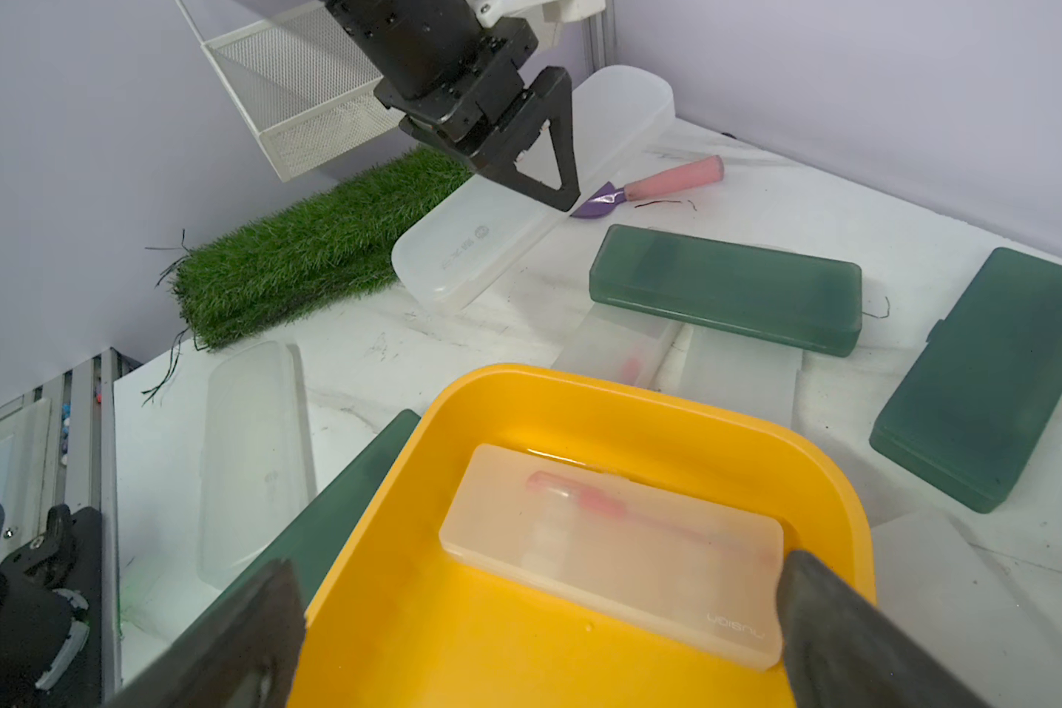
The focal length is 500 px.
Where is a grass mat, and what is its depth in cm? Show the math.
Location: (313, 249)
Edge pixels: (305, 199), (349, 296)
Apparent size = sqrt((349 - 305)**2 + (296 - 199)**2) = 107 px
True size ~ 10.7 cm
Depth = focal length * true size / apparent size = 500 * 10.7 / 107 = 50.0 cm
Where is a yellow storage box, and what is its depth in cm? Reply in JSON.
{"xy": [599, 394], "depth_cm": 31.1}
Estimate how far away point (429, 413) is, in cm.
32.0
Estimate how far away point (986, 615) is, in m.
0.238
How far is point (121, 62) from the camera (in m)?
0.457
